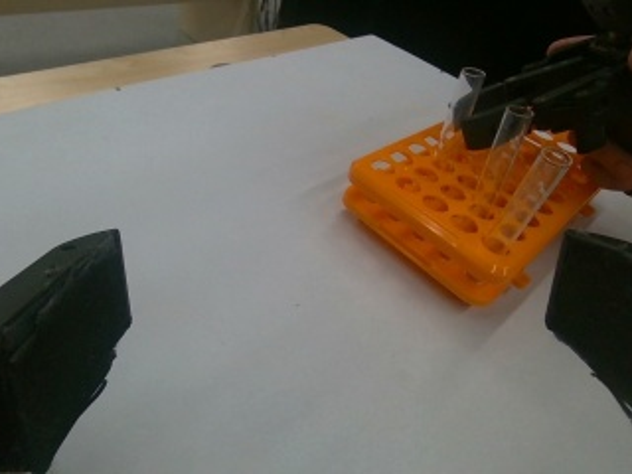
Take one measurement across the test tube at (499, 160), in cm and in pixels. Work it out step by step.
Actual span ~ 6.8 cm
Endpoints: (481, 207), (522, 105)
Span in pixels = sqrt((522 - 481)**2 + (207 - 105)**2) = 110 px
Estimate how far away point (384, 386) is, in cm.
23.4
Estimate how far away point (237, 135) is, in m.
0.384
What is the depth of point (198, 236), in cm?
28.9
